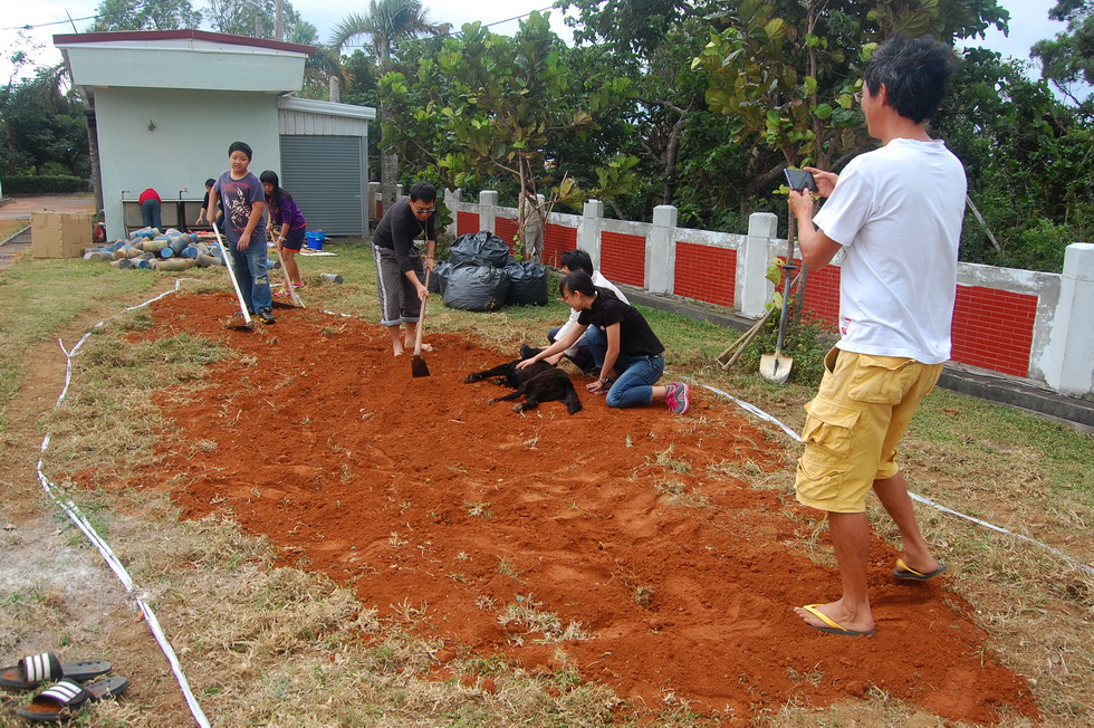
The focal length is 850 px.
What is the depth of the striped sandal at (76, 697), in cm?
260.9
